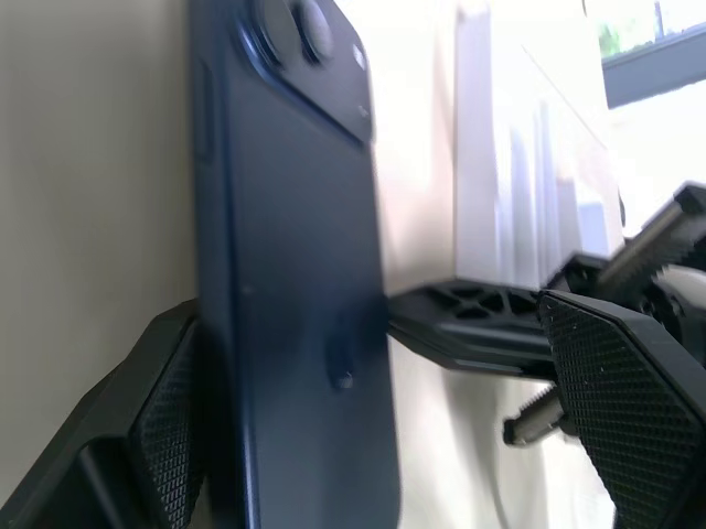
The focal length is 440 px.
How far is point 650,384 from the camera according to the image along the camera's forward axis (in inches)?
2.59

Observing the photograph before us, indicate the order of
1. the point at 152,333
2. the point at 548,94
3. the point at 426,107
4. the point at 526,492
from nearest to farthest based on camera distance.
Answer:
the point at 152,333
the point at 426,107
the point at 526,492
the point at 548,94

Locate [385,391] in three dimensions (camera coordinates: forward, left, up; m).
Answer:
(0.132, -0.009, -0.037)

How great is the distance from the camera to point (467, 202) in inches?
8.14

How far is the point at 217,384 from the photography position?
0.078 meters

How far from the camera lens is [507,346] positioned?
5.42 inches

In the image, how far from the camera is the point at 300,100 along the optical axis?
10.8 cm

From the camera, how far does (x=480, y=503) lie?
0.195 m

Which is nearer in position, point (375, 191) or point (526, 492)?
point (375, 191)

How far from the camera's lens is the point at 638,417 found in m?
0.069

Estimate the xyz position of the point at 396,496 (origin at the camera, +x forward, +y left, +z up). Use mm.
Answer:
(133, -13, -69)

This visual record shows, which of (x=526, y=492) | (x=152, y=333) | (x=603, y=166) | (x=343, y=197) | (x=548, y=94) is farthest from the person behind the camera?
(x=603, y=166)

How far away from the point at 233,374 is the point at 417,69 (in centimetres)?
15.9

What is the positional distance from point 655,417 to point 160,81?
11.3cm

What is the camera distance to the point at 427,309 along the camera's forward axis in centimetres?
14.8

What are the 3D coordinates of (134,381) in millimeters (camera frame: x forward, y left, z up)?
(64, 32, -16)

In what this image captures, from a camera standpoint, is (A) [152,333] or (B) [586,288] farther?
(B) [586,288]

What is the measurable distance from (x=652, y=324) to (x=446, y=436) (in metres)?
0.118

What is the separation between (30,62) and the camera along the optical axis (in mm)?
79

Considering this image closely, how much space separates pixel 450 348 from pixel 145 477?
0.319ft

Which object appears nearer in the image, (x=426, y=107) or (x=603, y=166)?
(x=426, y=107)

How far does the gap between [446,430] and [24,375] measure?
5.76 inches
